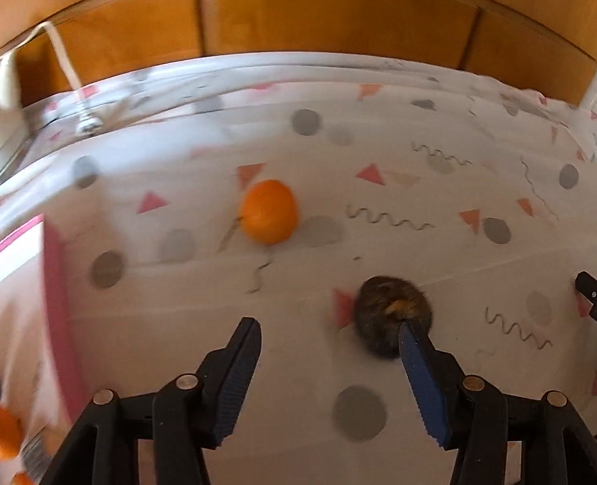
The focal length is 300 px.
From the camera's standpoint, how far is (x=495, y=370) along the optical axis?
0.481 feet

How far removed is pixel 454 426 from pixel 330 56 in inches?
15.95

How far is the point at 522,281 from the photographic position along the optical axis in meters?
0.18

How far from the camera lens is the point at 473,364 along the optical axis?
0.493ft

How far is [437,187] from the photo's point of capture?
0.24 meters

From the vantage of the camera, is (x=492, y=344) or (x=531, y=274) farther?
(x=531, y=274)

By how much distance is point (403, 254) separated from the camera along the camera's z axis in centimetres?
19.8

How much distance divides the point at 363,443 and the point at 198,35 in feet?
1.46

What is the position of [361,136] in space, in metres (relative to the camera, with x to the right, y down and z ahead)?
(0.059, -0.103, 0.273)

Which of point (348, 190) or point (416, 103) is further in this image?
point (416, 103)

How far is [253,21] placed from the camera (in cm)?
30.1

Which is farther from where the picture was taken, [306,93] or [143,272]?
[306,93]

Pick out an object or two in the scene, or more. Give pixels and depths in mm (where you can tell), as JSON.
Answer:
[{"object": "pink-rimmed tray", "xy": [57, 295]}, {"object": "dark brown fruit", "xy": [387, 320], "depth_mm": 147}, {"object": "orange fruit", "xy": [268, 210], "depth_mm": 178}]

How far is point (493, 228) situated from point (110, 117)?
1.422ft

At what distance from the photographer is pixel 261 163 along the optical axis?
245 millimetres

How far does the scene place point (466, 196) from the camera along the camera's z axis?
23.6 cm

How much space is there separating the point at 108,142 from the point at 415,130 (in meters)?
0.30

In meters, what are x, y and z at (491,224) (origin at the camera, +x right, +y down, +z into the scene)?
(0.165, -0.016, 0.218)
